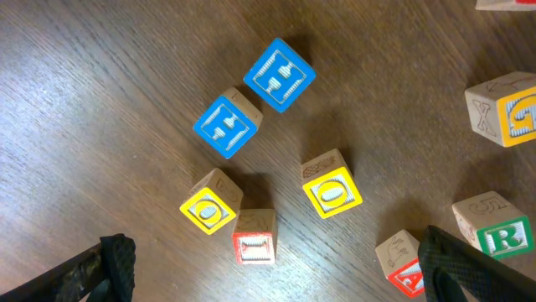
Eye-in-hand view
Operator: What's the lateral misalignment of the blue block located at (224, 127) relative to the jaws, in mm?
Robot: 26mm left
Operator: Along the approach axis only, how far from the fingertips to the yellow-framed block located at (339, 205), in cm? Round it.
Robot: 8cm
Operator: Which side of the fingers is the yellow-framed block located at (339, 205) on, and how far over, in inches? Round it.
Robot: 2in right
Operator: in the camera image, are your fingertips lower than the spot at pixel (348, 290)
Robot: no
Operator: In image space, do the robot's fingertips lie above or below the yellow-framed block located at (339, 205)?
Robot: below
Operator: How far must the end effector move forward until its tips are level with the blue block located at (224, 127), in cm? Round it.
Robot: 8cm
